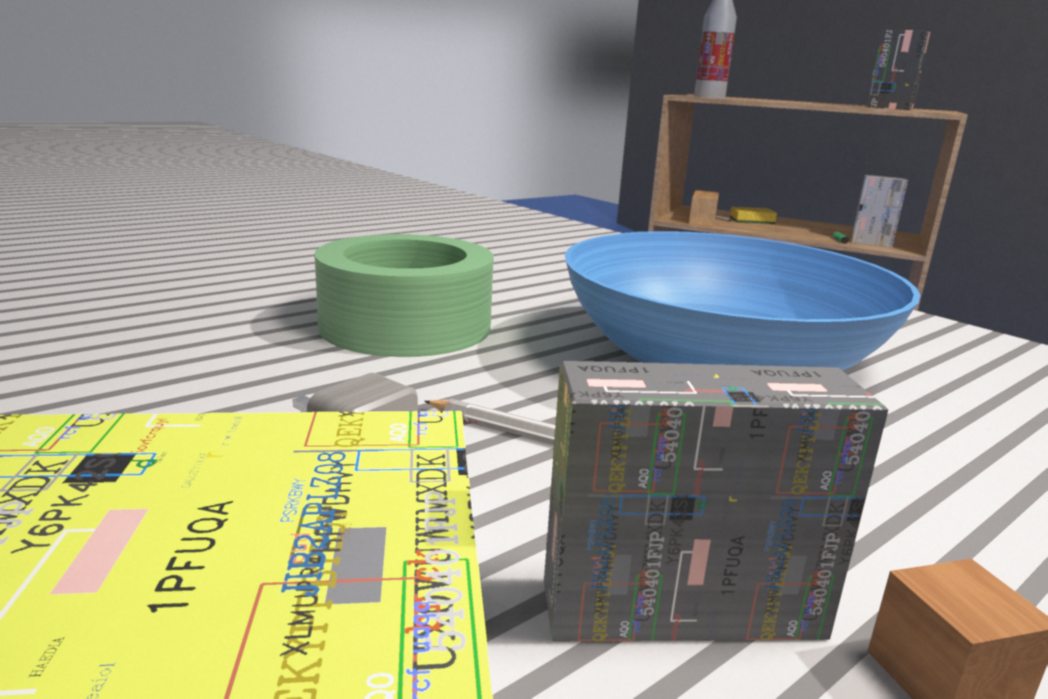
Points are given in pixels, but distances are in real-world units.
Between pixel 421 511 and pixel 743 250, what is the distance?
14.10 inches

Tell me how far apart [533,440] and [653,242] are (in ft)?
0.723

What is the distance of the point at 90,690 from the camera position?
150mm

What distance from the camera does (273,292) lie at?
0.523m

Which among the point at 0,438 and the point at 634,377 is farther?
the point at 0,438

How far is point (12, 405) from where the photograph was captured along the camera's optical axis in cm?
33.9

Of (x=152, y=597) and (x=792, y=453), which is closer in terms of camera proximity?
(x=152, y=597)

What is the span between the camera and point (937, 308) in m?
2.822

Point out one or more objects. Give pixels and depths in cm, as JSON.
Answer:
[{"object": "bowl", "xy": [736, 290], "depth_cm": 49.8}, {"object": "box", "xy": [705, 500], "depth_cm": 20.1}]

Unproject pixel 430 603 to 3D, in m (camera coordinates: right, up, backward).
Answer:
(-0.023, -0.062, -0.179)

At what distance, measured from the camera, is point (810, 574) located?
21.2 centimetres

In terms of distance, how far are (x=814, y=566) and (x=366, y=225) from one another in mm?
627

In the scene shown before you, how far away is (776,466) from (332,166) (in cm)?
108.3

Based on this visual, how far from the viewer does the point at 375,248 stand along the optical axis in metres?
0.482

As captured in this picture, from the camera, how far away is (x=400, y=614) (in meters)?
0.175

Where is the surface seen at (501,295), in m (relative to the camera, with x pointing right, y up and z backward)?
(-0.017, 0.040, -0.545)

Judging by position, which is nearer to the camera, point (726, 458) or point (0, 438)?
point (726, 458)

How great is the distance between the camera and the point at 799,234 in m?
1.846
